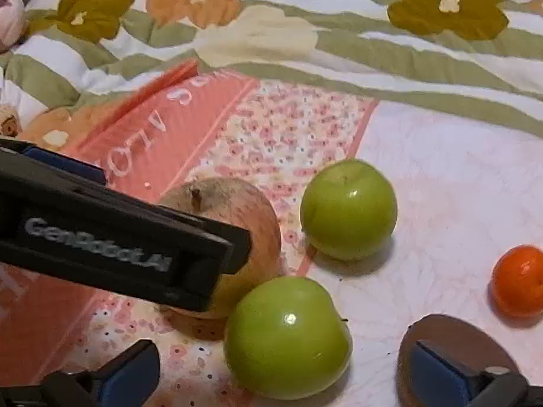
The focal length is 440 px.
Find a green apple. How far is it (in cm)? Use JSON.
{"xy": [289, 346], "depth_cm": 17.5}
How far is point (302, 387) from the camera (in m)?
0.179
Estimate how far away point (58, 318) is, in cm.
23.0
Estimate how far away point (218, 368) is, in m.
0.215
